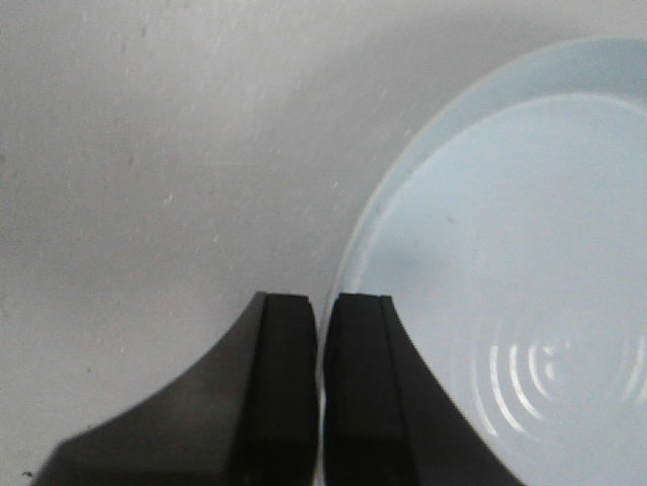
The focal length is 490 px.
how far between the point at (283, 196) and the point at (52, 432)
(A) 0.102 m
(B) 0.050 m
A
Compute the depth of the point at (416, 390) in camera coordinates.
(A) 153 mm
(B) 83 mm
B
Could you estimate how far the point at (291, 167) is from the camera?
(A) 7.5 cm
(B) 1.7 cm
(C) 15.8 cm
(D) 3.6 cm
C
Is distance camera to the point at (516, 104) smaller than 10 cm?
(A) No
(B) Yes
A
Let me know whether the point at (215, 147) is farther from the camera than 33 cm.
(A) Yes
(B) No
B
